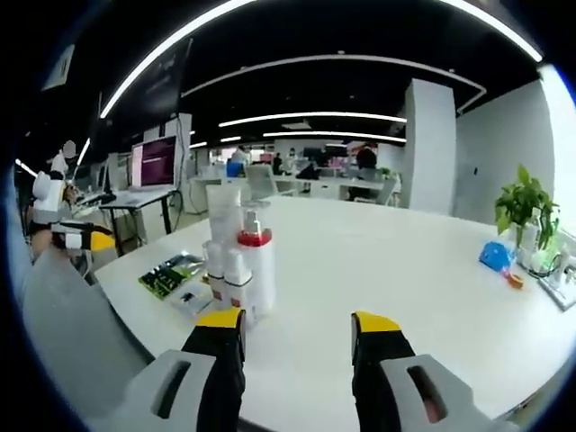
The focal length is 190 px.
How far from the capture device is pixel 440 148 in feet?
6.870

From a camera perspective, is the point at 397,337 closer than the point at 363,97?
Yes

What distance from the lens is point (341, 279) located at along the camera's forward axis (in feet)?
1.198

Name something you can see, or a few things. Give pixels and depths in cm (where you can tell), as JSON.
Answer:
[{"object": "white table", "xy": [377, 260], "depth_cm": 44.1}, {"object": "sachets", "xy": [166, 274], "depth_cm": 33.3}, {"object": "red collar", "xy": [255, 238], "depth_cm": 22.1}, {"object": "tall white tube", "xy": [221, 208], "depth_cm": 23.3}, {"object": "potted plant", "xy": [522, 211]}]

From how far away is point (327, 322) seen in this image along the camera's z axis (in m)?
0.253

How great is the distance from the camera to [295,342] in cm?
21.6

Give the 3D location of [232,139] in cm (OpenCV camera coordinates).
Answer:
(-193.4, -247.9, 481.1)

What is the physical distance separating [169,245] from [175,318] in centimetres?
32.4

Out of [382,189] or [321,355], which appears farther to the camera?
[382,189]

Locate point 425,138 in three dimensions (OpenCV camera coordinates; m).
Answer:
(1.840, -1.289, 2.147)

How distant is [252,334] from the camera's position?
0.224 meters

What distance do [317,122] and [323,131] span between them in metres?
0.318

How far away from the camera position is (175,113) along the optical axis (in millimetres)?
483

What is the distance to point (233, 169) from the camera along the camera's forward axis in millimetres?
2939

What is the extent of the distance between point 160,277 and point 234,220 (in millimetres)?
260

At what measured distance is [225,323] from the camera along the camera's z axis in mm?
84

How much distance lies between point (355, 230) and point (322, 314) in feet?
1.423

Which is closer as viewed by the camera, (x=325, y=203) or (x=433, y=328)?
(x=433, y=328)
